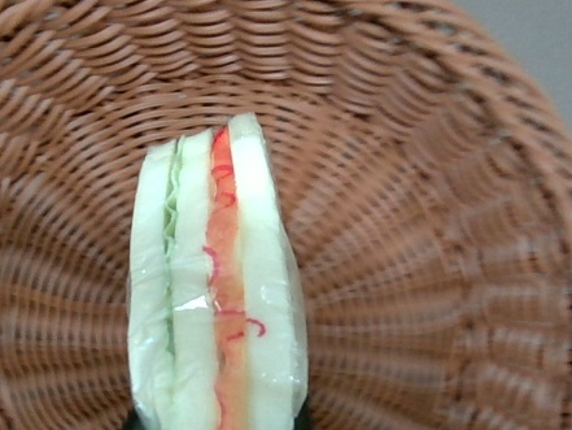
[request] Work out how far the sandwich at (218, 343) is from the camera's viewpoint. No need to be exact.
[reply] ~14 centimeters
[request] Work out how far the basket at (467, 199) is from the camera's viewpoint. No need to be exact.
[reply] ~21 centimeters
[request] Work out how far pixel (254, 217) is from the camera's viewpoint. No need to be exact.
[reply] ~16 centimeters
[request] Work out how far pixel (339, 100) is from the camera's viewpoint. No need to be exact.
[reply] ~21 centimeters
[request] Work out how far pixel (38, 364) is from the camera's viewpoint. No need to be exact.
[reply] ~22 centimeters
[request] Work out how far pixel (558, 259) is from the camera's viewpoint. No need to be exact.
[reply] ~18 centimeters
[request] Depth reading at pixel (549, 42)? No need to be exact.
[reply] ~23 centimeters
